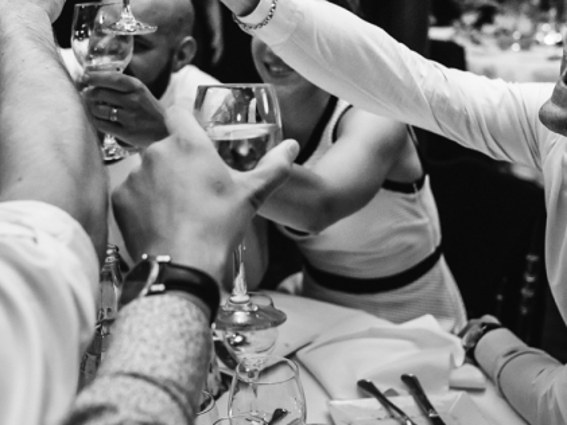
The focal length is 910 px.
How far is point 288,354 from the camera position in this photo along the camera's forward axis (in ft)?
6.04

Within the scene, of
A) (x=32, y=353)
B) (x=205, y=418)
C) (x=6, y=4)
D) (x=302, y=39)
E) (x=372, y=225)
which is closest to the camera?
(x=32, y=353)

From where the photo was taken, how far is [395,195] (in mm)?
2429

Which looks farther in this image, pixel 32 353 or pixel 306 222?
pixel 306 222

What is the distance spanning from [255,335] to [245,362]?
36 centimetres

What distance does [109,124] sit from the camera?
159 cm

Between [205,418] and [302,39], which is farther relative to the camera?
[302,39]

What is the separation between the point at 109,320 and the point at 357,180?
87 centimetres

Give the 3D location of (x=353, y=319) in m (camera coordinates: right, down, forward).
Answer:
(0.15, 0.23, 1.97)

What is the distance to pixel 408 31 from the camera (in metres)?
5.26

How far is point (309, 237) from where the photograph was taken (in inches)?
95.0

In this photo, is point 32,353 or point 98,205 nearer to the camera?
point 32,353

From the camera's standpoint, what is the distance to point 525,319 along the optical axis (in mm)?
2472

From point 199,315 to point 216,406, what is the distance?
32.8 inches

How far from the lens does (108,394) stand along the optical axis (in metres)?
0.72

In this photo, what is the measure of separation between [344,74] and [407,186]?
61 centimetres

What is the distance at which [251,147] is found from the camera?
119 cm

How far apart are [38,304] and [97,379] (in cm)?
8

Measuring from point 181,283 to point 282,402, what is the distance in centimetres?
49

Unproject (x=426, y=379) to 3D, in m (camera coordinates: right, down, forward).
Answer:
(0.27, 0.31, 1.71)

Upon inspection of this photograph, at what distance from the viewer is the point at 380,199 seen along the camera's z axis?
242cm

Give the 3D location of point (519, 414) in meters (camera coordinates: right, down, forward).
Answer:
(0.43, 0.37, 1.66)

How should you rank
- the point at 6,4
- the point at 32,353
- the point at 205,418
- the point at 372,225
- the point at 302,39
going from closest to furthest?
the point at 32,353, the point at 6,4, the point at 205,418, the point at 302,39, the point at 372,225
